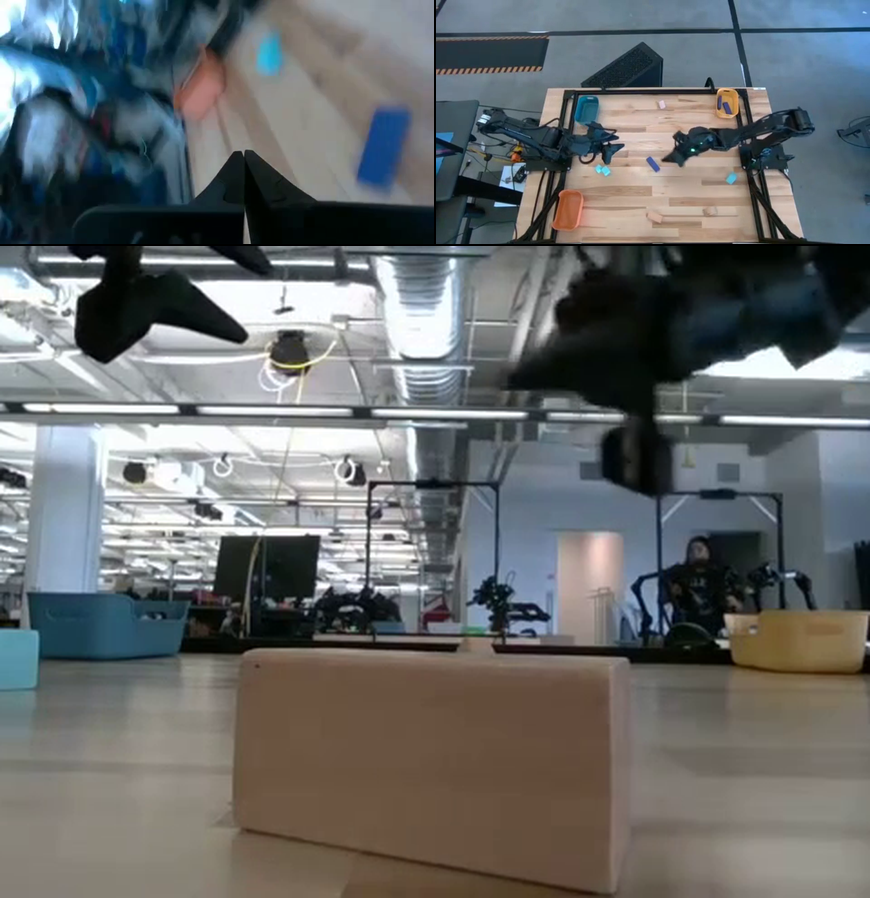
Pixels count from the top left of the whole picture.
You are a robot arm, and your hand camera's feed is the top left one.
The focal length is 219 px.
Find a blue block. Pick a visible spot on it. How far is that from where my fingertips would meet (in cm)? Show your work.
Where the fingertips would meet: pixel (241, 160), depth ≈ 10.9 cm
Blue block: pixel (383, 146), depth ≈ 19.8 cm
Forward = object depth − fingertip depth = 19.8 − 10.9 = 8.9 cm
Right of the fingertips ≈ 14.0 cm
Down from the fingertips ≈ 0.3 cm
Distance = √(forward² + right² + down²) = √(8.9² + 14.0² + 0.3²) = 16.6 cm
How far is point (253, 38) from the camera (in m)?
0.420
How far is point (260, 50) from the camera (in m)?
0.392
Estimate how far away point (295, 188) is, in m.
0.067
